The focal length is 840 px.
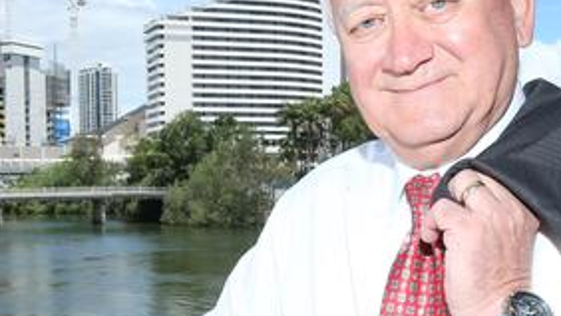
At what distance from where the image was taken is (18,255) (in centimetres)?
3825

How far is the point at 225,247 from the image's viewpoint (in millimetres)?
38193

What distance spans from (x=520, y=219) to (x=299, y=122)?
5723 cm

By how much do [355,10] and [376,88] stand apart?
114mm

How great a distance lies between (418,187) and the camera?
1.16m

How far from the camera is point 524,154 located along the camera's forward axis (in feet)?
2.91

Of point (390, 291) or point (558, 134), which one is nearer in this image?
point (558, 134)

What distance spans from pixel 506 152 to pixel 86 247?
138 ft

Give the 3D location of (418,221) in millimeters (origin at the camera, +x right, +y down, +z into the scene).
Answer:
(188, 86, 1132)

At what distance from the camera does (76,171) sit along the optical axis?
219 feet

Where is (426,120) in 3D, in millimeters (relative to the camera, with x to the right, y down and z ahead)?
(202, -52, 1153)

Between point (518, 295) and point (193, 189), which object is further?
point (193, 189)

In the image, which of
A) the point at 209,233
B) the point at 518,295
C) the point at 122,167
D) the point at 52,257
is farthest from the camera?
the point at 122,167

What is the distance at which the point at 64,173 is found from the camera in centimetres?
6746

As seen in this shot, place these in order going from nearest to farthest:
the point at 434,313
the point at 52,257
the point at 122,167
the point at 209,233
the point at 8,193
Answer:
the point at 434,313 → the point at 52,257 → the point at 209,233 → the point at 8,193 → the point at 122,167

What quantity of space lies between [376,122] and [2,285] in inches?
1181

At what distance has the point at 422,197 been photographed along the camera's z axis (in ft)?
3.77

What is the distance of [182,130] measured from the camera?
58.8m

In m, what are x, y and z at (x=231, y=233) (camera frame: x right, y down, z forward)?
(-2.61, 4.07, 45.07)

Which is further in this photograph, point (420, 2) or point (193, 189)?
point (193, 189)

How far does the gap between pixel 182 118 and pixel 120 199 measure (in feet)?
23.7

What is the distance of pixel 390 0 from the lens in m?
1.14

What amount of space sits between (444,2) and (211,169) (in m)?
49.8
